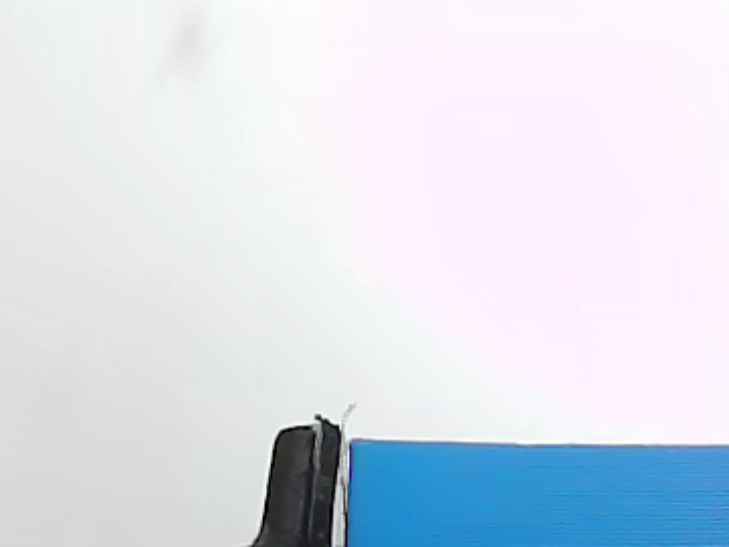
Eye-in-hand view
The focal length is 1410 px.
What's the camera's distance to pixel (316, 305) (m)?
0.36
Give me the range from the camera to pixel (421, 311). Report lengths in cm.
36
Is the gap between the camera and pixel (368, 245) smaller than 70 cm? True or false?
True
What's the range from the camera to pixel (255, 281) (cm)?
37
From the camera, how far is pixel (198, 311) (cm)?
36
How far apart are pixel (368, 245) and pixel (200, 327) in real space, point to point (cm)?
5
